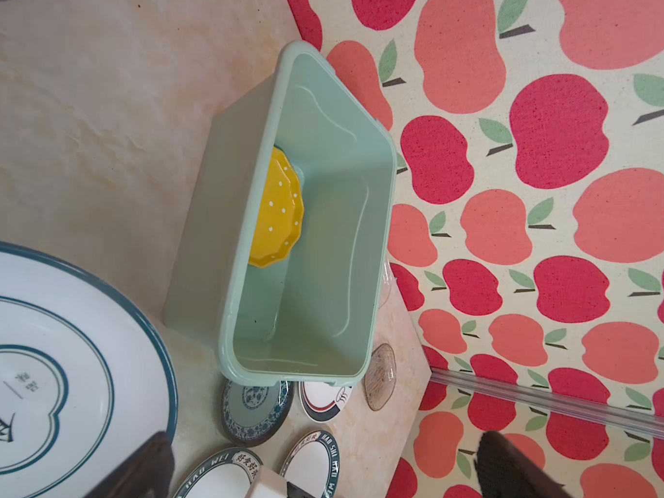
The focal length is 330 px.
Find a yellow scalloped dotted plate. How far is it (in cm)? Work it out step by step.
Location: (277, 235)
Opposite edges: (271, 264), (291, 166)
Size in the image = sqrt((291 - 271)^2 + (264 - 166)^2) = 100 px
Actual size: about 17.0 cm
Depth = focal length * actual size / size in the image = 330 * 17.0 / 100 = 56.1 cm
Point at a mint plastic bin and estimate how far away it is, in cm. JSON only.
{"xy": [286, 319], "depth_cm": 59.1}
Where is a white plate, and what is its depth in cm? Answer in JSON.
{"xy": [20, 371], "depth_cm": 17.5}
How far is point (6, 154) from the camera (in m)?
0.33
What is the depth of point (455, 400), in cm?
104.6
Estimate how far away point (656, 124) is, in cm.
47.1
